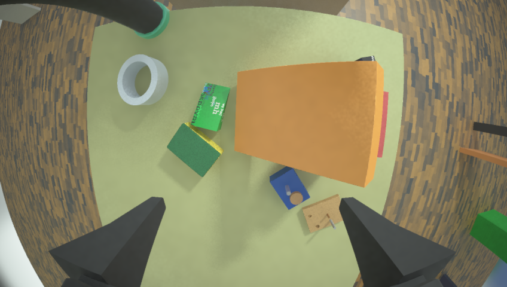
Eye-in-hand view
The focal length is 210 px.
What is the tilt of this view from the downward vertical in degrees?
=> 11
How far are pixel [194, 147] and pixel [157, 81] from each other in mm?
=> 149
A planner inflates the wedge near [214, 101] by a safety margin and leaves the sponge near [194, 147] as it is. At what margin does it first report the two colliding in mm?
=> 6
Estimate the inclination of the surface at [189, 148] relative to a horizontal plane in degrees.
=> 0
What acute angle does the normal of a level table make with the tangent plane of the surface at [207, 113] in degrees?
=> 67
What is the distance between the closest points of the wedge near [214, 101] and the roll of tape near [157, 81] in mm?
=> 84
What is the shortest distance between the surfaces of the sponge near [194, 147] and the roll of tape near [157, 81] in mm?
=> 84
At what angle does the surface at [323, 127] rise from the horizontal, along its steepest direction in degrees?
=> 43
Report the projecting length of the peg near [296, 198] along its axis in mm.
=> 9
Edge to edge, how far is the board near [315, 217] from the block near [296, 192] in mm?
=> 29
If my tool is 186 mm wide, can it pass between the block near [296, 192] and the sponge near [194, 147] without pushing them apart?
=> No.
